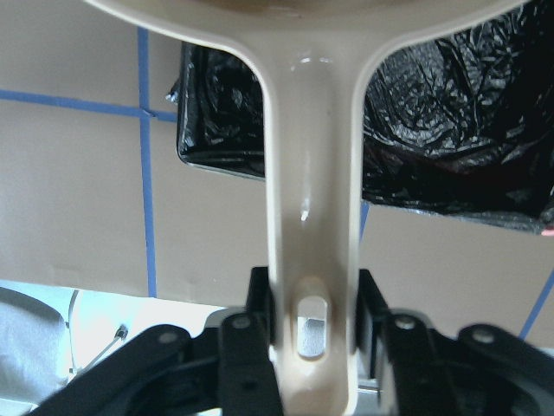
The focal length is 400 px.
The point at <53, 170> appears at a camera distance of 46.6 cm.
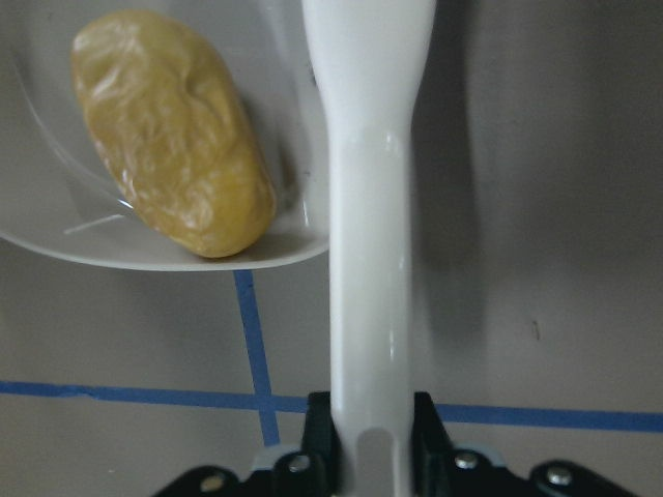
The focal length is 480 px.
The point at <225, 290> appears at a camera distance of 24.7 cm.
